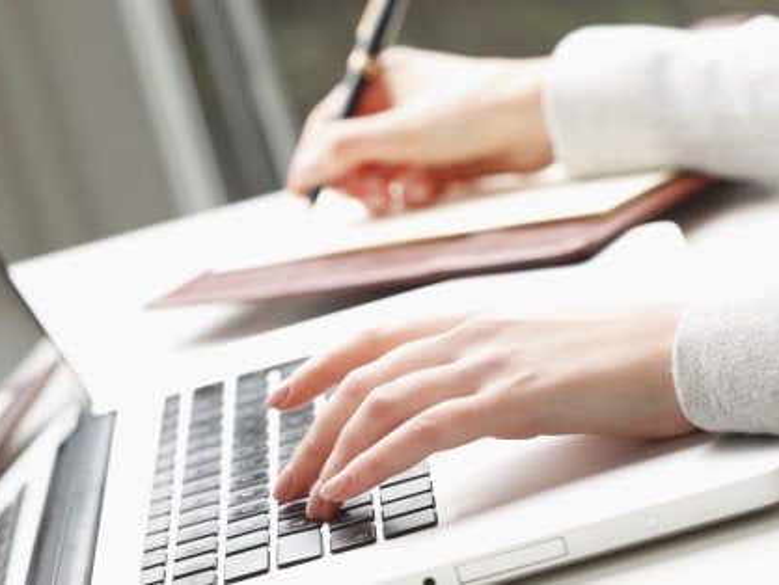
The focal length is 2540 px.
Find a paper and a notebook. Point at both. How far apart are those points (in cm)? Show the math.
Paper: pixel (433, 220), depth ~ 115.6 cm
Notebook: pixel (429, 237), depth ~ 111.9 cm
Difference across the image ~ 0.9 cm
Depth difference = 115.6 - 111.9 = 3.7 cm
Straight-line distance = sqrt(difference across the image**2 + depth difference**2) = sqrt(0.9**2 + 3.7**2) = 3.8 cm
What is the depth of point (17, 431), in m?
0.969
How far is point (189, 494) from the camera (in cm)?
91.8
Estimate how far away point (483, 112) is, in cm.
119.0
